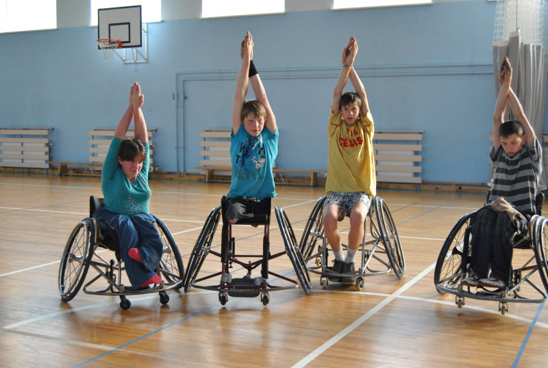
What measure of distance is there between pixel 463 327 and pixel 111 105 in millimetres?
9718

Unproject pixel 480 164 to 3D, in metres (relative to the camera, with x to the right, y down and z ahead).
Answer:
(3.09, -0.30, 8.75)

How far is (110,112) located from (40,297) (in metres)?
8.62

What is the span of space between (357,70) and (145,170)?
6.81 meters

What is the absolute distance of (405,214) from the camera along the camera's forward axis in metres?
6.38

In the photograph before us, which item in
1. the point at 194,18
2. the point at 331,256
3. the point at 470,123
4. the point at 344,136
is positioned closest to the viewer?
the point at 344,136

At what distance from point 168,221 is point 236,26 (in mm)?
5420

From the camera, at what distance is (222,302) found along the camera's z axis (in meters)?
2.88

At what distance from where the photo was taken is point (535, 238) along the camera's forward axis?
2664 millimetres

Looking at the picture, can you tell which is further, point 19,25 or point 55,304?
point 19,25

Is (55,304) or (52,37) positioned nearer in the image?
(55,304)

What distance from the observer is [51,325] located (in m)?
2.56

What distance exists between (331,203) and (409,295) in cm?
66

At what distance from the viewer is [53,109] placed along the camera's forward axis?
11.7 metres

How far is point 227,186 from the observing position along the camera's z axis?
968 centimetres

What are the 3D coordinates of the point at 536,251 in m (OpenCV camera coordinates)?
(1.19, 0.31, 2.65)

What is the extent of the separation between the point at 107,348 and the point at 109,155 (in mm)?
1050

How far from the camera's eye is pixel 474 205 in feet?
23.4

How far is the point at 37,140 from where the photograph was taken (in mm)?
11680

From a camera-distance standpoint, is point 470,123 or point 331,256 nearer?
point 331,256

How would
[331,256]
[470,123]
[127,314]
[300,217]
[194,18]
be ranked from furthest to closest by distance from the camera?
[194,18], [470,123], [300,217], [331,256], [127,314]

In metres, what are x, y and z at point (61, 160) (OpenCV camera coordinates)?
(-4.30, -0.47, 11.80)

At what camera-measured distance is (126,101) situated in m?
11.1
